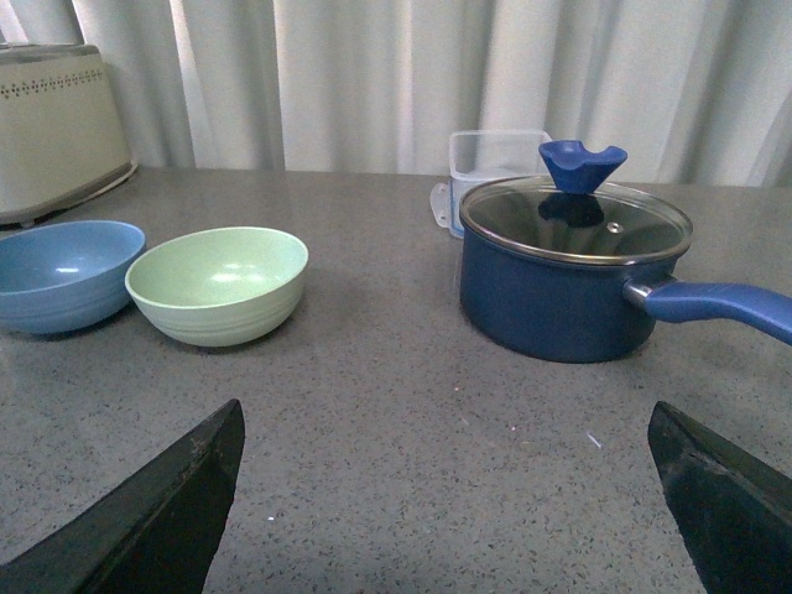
Prompt: The pot at x=545, y=311 sideways from the fingers: how far? Measure in cm.
Response: right: 9.6 centimeters

Prompt: Given the gripper's current pointing direction, how far ahead of the fingertips is the pot at x=545, y=311? Measure in cm.
Response: 22.2 centimeters

